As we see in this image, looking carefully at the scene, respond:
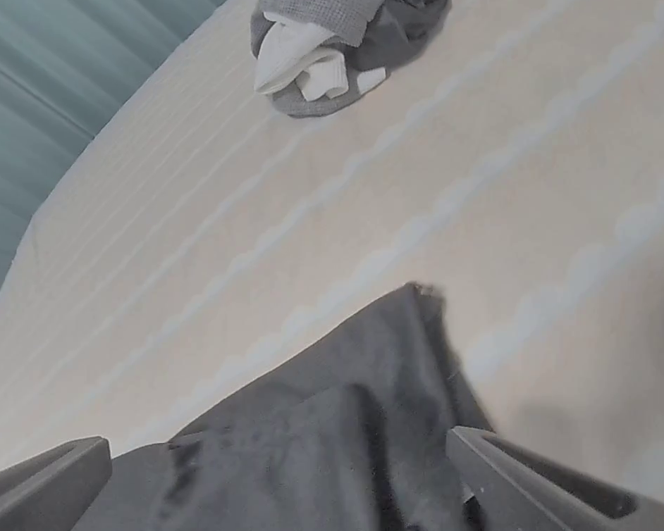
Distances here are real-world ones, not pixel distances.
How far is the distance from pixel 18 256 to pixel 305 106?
137.1cm

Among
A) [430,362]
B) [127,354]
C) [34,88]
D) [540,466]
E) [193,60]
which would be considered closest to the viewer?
[540,466]

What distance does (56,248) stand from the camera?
2.277 ft

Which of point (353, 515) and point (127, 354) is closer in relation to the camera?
point (353, 515)

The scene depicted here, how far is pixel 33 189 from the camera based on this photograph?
139.5cm

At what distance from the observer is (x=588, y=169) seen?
0.163 m

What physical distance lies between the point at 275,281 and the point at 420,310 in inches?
4.29

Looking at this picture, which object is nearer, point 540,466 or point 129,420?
point 540,466

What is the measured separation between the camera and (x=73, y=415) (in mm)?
318

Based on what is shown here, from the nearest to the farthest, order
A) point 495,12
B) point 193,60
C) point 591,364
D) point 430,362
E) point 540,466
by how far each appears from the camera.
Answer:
1. point 540,466
2. point 591,364
3. point 430,362
4. point 495,12
5. point 193,60

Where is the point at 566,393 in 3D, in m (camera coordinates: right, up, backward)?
(0.094, -0.050, -0.130)

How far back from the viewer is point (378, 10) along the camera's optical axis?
0.247m

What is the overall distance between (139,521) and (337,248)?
23.1 cm

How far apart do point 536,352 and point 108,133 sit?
1246mm

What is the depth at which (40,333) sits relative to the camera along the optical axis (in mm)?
503

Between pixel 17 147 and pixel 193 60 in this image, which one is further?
pixel 17 147

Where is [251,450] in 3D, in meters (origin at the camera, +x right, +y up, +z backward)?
(-0.041, -0.100, -0.181)

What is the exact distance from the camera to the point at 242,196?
1.048 ft

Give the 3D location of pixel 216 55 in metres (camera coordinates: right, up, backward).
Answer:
(-0.223, 0.427, -0.649)

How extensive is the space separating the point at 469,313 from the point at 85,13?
1633 millimetres

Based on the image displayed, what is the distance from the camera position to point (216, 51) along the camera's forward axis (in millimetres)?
659

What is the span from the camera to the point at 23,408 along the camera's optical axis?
411 mm

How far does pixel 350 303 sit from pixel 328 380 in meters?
0.046
